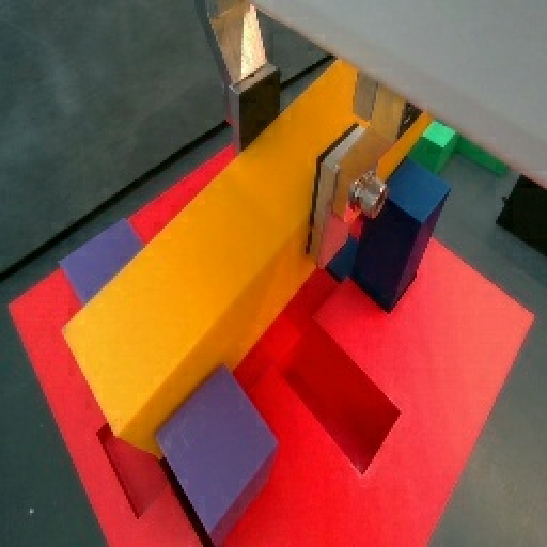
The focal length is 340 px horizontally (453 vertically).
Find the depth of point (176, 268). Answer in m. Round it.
In this image, the depth of point (176, 268) is roughly 0.11 metres.
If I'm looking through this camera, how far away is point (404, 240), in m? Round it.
Point (404, 240) lies at roughly 0.17 metres from the camera.
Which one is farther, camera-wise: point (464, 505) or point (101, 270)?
Between point (464, 505) and point (101, 270), the greater distance from the camera belongs to point (464, 505).
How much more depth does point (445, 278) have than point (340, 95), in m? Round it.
The front-to-back separation from point (340, 95) back to point (445, 278) is 0.06 metres.
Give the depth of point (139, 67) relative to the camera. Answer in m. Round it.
Point (139, 67) appears at a camera distance of 0.34 metres.
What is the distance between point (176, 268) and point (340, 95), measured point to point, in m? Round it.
Going straight from point (176, 268) to point (340, 95) covers 0.10 metres.
